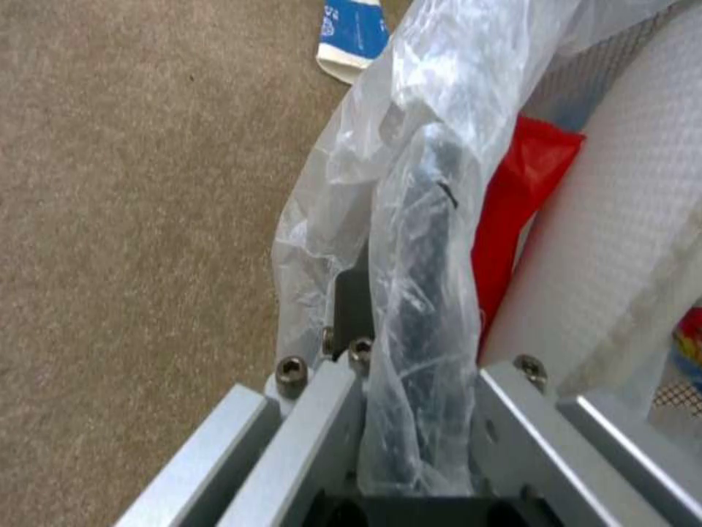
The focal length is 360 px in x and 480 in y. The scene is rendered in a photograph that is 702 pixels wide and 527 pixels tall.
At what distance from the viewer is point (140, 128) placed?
359mm

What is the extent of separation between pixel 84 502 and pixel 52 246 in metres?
0.159

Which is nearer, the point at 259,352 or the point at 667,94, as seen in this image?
the point at 667,94

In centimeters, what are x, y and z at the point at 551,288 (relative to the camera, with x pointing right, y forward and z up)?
(7.9, 14.1, -0.6)

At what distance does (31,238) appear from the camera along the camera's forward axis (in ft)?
0.978

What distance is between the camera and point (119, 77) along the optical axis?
0.367 m

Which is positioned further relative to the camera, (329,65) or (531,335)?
(329,65)

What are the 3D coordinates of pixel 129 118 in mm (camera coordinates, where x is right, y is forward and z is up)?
(-223, 358, 111)

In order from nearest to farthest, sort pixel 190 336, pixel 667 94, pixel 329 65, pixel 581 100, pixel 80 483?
1. pixel 667 94
2. pixel 581 100
3. pixel 80 483
4. pixel 190 336
5. pixel 329 65

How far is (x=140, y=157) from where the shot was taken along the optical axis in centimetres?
35.1

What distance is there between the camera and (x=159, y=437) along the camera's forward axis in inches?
11.47

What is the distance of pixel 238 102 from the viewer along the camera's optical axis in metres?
0.411

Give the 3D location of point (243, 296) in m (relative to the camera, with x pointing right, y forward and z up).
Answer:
(-0.105, 0.349, -0.022)

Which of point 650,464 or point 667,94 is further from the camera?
point 667,94

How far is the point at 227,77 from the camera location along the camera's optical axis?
0.415m

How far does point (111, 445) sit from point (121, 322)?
0.074m

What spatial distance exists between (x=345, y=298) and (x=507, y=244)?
0.088 m

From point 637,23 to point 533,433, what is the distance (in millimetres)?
135

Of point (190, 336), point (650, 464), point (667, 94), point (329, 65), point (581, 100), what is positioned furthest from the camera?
point (329, 65)

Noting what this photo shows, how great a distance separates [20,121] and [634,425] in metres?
0.450

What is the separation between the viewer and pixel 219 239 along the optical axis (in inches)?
14.04

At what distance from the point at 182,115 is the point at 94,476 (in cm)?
26.5

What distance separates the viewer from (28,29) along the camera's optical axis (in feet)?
1.137
